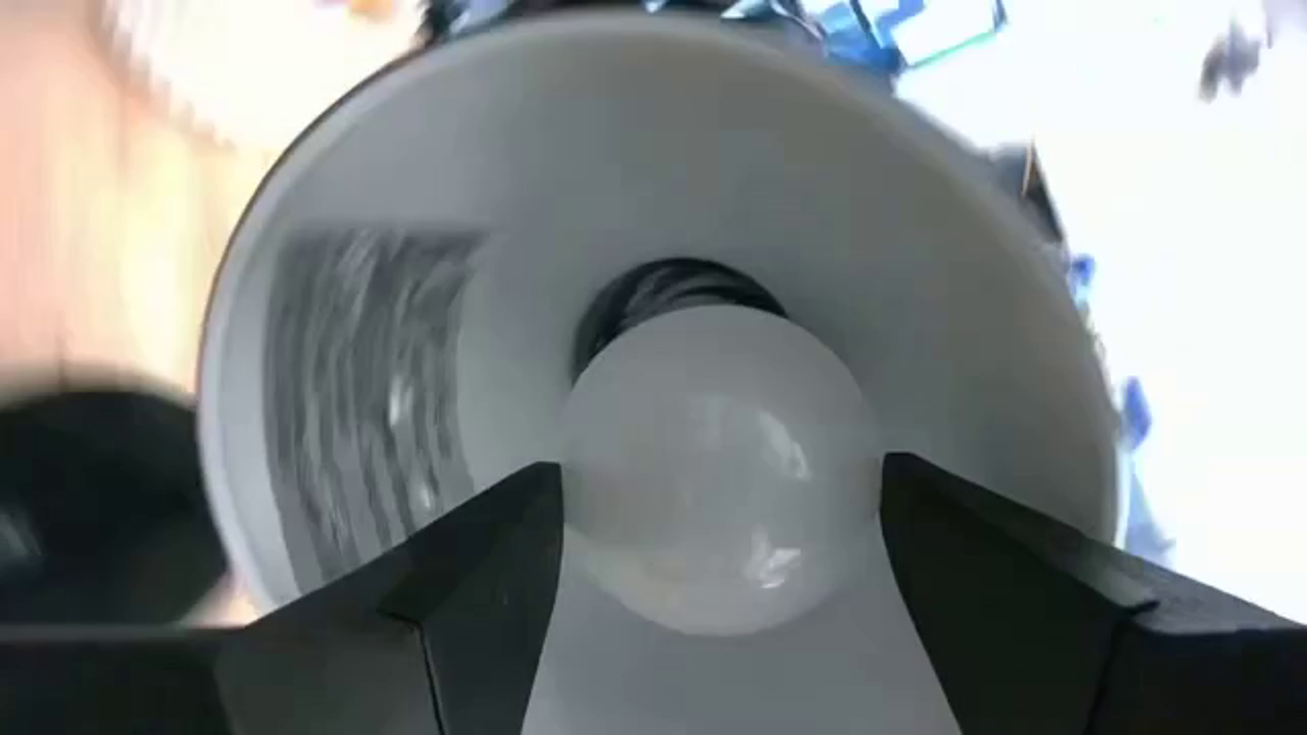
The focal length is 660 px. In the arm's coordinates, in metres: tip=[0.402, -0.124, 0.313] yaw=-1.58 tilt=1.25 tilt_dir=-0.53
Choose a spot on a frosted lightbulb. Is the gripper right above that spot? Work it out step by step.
Frosted lightbulb: pixel (713, 439)
Where the gripper would land: (728, 481)
Offset right in the image ≈ -0.010 m
Offset up in the image ≈ 0.002 m
Image right, in the arm's axes = (cos(yaw), sin(yaw)) = (cos(-1.58), sin(-1.58)) = (-0.009, -1.000)
Image up, in the arm's axes = (-sin(yaw), cos(yaw)) = (1.000, -0.009)
Move = offset right × image right + offset up × image up = -0.010 × (-0.009, -1.000) + 0.002 × (1.000, -0.009) = (0.002, 0.010) m
New position = tip + move = (0.402, -0.124) + (0.002, 0.010) = (0.404, -0.114) m
Length of the move = √(0.002² + 0.010²) = 0.010 m
Lined up (within 0.02 m)? 0.010 < 0.02, so yes
